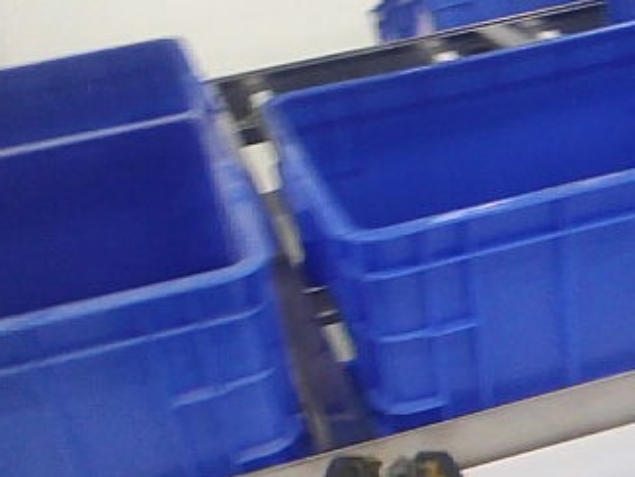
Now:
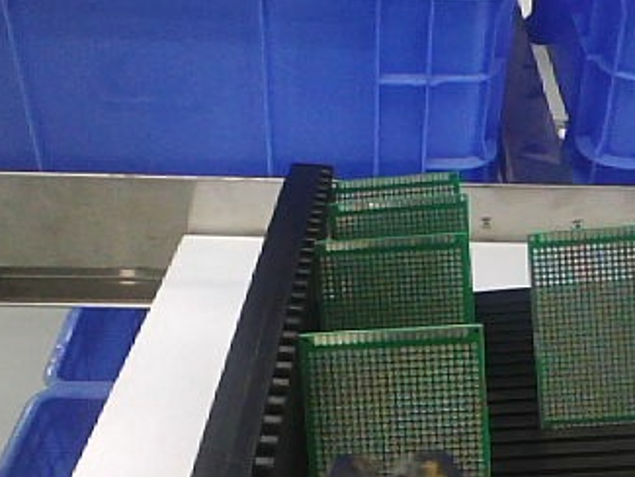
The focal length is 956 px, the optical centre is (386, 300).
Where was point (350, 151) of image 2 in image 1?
[162, 467]
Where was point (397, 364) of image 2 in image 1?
out of view
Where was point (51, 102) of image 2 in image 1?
out of view
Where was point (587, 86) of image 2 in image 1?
[361, 348]
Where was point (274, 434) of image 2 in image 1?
out of view
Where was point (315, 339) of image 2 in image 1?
out of view
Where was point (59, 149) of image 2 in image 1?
out of view
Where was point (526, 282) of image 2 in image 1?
out of view
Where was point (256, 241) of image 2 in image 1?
out of view
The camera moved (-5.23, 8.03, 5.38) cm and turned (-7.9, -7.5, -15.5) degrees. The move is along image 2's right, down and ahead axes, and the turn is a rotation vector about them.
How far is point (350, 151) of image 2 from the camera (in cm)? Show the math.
In image 1: (162, 467)
Lens distortion: small
Without the rotation = (162, 467) rotated by (7.9, 7.5, 15.5) degrees = (274, 286)
Disparity in y = 286 − 151 = 135 px
Pixels from centre = 286 − 300 = -14 px
Depth = (focal length × move down − pixels from centre × move ahead) ÷ disparity = (956 × 8.03 − (-14) × 5.38) ÷ 135 = (7676.68 − (-75.32)) ÷ 135 = 7752 ÷ 135 = 57.4 cm
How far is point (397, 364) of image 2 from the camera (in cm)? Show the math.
In image 1: out of view, so can't triangulate
Estimated depth ≈ 31.0 cm
